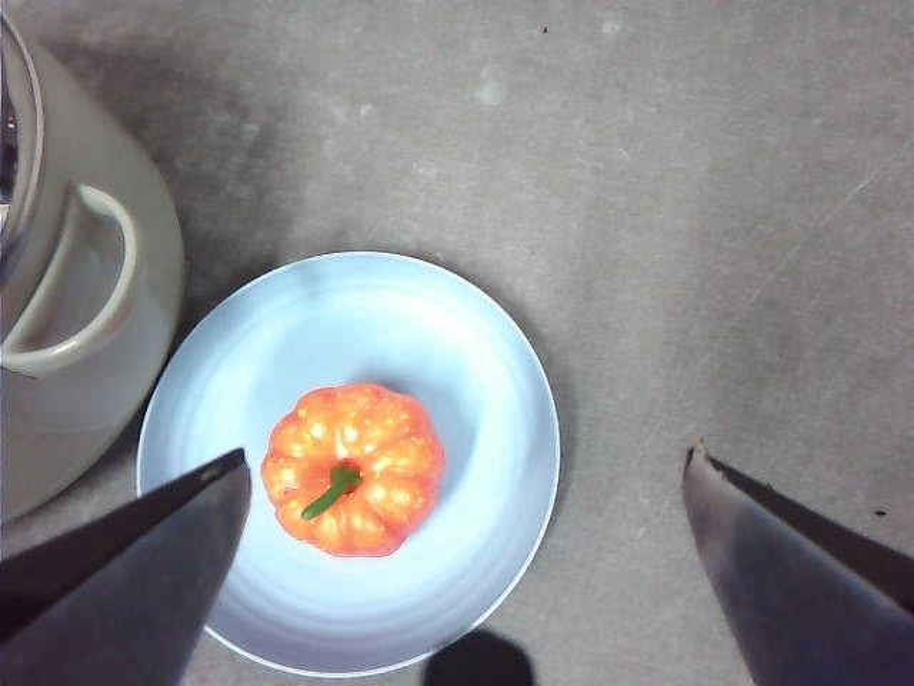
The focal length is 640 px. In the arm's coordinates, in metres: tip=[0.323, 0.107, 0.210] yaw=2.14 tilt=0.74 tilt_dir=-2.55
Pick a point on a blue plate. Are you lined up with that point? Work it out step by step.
Blue plate: at (344, 317)
Going straight down, the gripper lands at: (468, 535)
Error right in the image ≈ -0.069 m
Error up in the image ≈ 0.112 m
Image right, in the arm's axes = (cos(yaw), sin(yaw)) = (cos(2.14), sin(2.14)) = (-0.539, 0.842)
Image up, in the arm's axes = (-sin(yaw), cos(yaw)) = (-0.842, -0.539)
Move = error right × image right + error up × image up = -0.069 × (-0.539, 0.842) + 0.112 × (-0.842, -0.539) = (-0.057, -0.118) m
Goal = tip + move = (0.323, 0.107) + (-0.057, -0.118) = (0.266, -0.011) m
Distance to move = √((-0.057)² + (-0.118)²) = 0.131 m
Lined up (within 0.02 m)? 0.131 ≥ 0.02, so no
